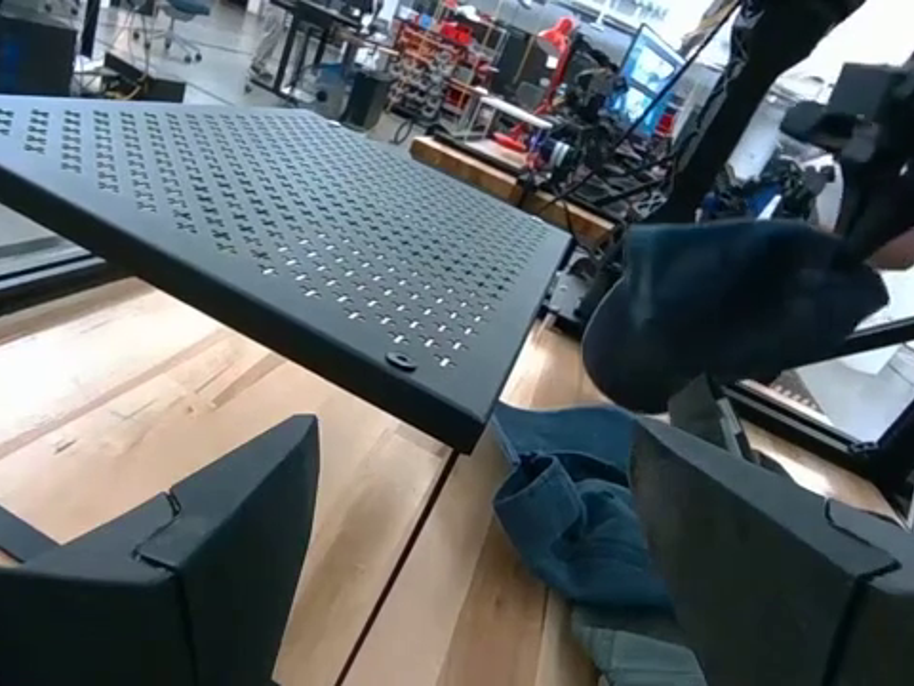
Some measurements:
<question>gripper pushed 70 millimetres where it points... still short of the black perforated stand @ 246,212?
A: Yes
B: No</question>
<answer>A</answer>
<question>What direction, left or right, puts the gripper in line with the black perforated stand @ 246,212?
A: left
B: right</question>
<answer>A</answer>
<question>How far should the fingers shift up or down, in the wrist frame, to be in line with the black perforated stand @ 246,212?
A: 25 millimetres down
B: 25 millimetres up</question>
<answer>B</answer>
